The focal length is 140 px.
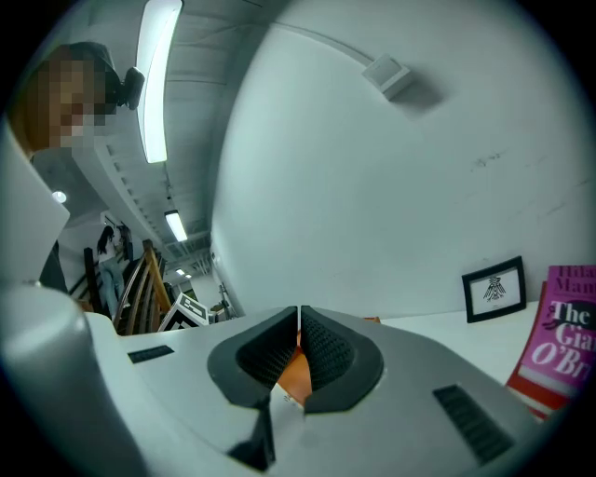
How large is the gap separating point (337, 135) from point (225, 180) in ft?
3.709

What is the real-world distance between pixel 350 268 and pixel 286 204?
1.224 feet

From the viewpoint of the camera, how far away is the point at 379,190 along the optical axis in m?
0.317

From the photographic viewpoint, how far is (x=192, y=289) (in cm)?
443.4

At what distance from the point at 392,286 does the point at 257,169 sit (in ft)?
2.609

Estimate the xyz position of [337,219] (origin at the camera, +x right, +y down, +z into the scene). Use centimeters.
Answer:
(12.9, -6.1, 43.9)

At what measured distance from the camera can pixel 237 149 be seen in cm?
82.0

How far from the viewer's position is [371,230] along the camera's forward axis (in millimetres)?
366

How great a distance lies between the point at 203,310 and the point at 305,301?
1.909 feet

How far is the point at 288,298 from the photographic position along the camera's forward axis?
0.861 metres

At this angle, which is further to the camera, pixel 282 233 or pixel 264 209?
pixel 264 209

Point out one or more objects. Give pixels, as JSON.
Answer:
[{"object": "pink book", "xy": [563, 340]}, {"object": "orange box", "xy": [295, 374]}]

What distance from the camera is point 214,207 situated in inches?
69.82

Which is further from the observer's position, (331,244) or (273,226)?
(273,226)

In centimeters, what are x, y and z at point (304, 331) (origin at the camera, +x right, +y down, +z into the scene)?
(0.6, 6.9, 9.4)

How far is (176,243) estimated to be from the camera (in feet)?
9.056

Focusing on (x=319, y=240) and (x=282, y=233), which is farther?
(x=282, y=233)

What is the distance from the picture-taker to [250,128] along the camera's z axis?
0.651 meters
